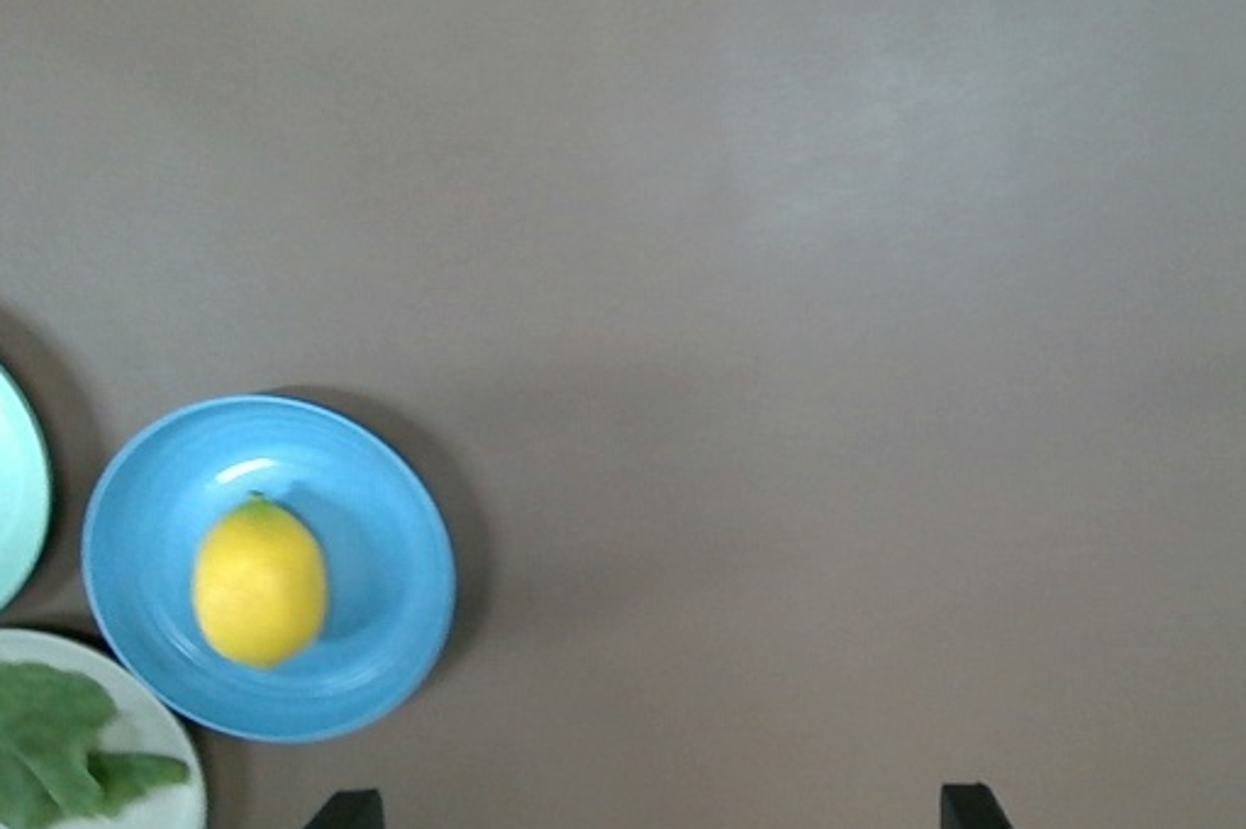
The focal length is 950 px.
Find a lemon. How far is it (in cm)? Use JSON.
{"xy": [259, 581], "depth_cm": 47.2}
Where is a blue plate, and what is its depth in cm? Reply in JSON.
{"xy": [225, 452], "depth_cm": 51.7}
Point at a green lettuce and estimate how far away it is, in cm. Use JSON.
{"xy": [25, 759], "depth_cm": 52.5}
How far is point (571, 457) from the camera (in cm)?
53.6
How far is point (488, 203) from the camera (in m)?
0.506
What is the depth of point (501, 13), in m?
0.486
